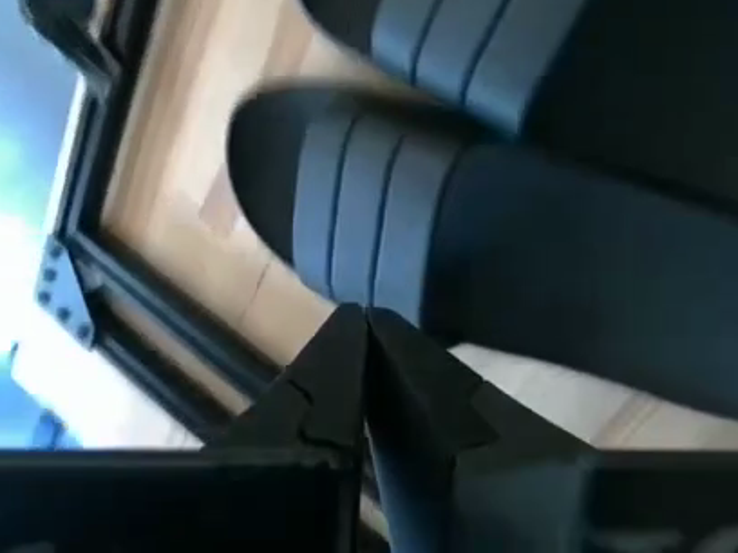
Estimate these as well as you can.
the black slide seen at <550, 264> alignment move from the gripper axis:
7.6 centimetres to the right, then 3.1 centimetres down.
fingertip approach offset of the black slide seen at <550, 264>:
10.6 centimetres.
